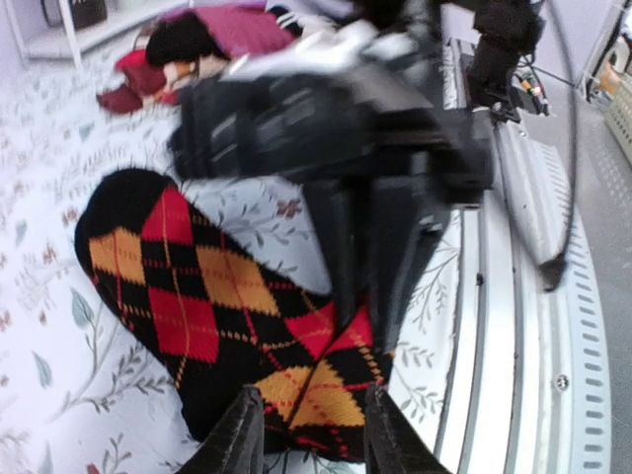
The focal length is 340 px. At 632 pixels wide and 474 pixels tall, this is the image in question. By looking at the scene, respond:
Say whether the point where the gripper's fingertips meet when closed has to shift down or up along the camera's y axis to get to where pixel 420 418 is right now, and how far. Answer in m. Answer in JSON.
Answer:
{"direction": "down", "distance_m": 0.042}

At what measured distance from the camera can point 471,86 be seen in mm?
379

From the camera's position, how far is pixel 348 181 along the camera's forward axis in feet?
0.447

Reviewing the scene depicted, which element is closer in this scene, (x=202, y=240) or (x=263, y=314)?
(x=263, y=314)

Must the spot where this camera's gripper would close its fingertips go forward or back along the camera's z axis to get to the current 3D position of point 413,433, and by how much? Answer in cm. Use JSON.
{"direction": "back", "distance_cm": 2.7}

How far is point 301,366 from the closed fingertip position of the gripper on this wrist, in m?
0.052

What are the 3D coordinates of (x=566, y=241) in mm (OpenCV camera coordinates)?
(212, 8, 227)

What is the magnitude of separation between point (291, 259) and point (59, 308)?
0.152 m

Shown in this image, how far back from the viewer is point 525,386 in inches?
6.11

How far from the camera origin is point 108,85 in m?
0.340

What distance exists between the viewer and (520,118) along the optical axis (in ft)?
1.140

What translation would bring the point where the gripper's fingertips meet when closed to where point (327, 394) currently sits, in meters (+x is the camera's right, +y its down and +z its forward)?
(0.006, 0.014, 0.033)

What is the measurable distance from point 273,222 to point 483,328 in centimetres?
14.9

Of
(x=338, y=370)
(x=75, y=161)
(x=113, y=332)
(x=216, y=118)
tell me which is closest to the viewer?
(x=216, y=118)

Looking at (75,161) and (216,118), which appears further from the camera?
(75,161)

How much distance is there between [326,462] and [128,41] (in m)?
0.612

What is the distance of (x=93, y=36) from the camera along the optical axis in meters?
0.398

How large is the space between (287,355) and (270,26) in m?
0.341

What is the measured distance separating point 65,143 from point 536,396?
43.4 cm

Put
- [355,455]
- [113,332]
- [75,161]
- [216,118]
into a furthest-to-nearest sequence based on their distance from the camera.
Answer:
[75,161] > [113,332] > [355,455] > [216,118]

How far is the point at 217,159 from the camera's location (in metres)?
0.064

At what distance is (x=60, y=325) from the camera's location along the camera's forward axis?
0.519ft

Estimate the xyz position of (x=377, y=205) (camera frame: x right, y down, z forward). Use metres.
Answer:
(0.025, -0.010, 0.126)

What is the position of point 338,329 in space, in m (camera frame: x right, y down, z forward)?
(0.012, 0.044, 0.149)

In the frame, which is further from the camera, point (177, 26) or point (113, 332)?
point (177, 26)

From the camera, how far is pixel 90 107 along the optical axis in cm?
30.8

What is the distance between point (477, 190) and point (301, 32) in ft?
1.044
